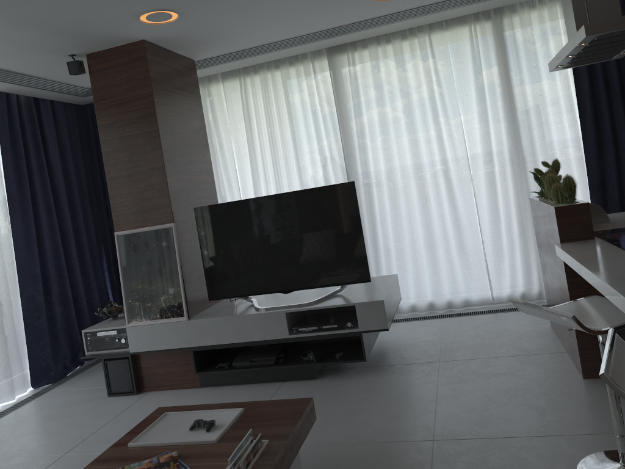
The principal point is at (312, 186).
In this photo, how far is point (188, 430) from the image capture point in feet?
7.59

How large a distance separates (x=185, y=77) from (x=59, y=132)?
68.6 inches

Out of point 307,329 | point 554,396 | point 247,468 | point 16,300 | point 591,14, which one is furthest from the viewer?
point 16,300

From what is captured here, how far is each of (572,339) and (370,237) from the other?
216 cm

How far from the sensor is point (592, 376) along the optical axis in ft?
9.72

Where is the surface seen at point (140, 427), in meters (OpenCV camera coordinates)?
(-0.78, 1.09, 2.44)

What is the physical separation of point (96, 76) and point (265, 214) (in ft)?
5.37

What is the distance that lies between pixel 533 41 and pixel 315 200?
7.95 ft

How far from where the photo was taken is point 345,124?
5040 mm

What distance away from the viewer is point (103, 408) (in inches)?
149

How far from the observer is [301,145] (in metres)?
5.19

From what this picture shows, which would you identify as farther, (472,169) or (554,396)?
(472,169)

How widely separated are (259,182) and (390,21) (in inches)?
77.5

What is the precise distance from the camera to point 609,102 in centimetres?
442

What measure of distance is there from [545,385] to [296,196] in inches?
75.8

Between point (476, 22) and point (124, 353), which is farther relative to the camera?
point (476, 22)

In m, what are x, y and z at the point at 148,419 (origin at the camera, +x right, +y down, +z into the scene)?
(-0.77, 1.09, 2.52)

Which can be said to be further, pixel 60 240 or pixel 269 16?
pixel 60 240

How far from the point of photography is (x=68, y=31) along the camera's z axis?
3.51 meters

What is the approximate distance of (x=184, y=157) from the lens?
13.8 ft

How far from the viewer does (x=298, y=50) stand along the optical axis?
4.93 meters

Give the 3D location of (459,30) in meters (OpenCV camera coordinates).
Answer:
(1.30, -1.37, 4.76)

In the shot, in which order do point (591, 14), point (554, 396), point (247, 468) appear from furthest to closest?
point (591, 14)
point (554, 396)
point (247, 468)
